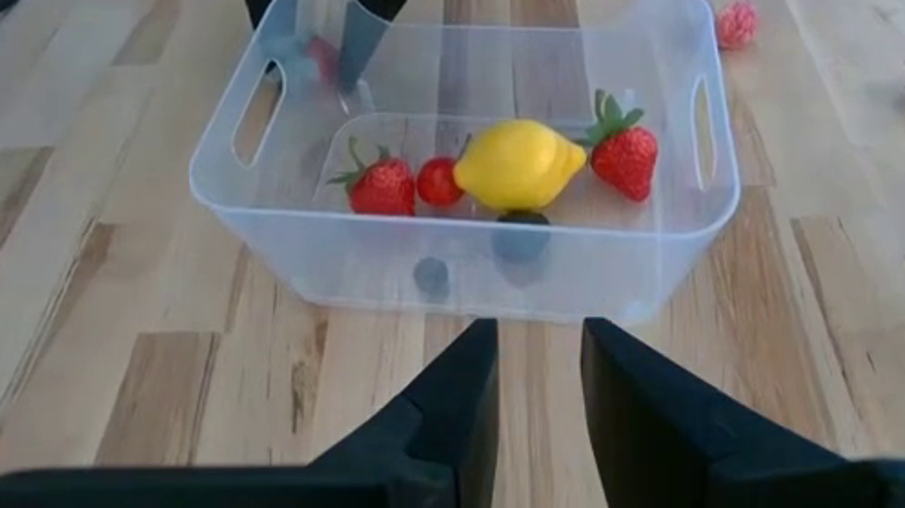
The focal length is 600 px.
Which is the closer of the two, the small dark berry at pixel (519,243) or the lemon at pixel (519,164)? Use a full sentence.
Depth-wise, of the small dark berry at pixel (519,243) and the lemon at pixel (519,164), the nearer is the small dark berry.
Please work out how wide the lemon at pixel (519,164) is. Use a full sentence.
For the lemon at pixel (519,164), the width is 4.7 cm.
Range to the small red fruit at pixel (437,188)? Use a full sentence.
From where the picture was taken, the small red fruit at pixel (437,188) is about 28.8 cm away.
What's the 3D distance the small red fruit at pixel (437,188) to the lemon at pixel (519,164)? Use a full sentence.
As the crow flies, the small red fruit at pixel (437,188) to the lemon at pixel (519,164) is 4.4 cm.
